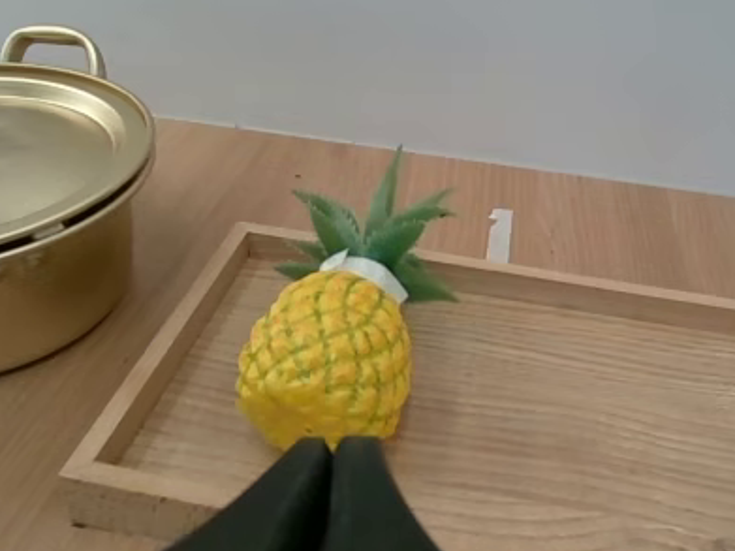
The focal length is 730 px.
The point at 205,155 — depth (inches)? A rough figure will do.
That's 19in.
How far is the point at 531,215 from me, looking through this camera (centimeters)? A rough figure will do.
43cm.
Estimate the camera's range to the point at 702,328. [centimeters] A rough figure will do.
Its depth is about 33cm.
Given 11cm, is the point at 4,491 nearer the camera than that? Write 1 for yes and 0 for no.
0
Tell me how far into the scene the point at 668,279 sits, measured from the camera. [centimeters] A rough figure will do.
I'd estimate 38cm.
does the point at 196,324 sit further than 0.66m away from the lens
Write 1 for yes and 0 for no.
0
